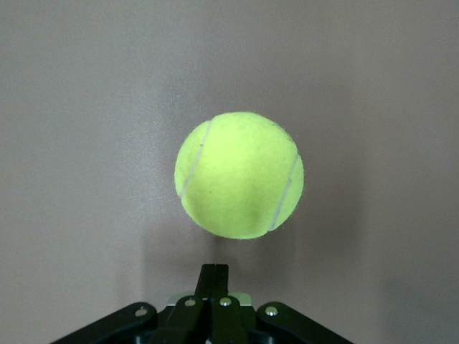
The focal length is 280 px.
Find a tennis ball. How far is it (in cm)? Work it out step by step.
Position in the image: (239, 173)
Opposite edges: (182, 204), (296, 147)
Size in the image = sqrt((296 - 182)^2 + (204 - 147)^2) = 127 px
Actual size: about 6.2 cm
Distance from the camera = focal length * actual size / size in the image = 280 * 6.2 / 127 = 13.7 cm
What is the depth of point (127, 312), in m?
0.11
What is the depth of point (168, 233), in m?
0.17
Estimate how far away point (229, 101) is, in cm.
17.2
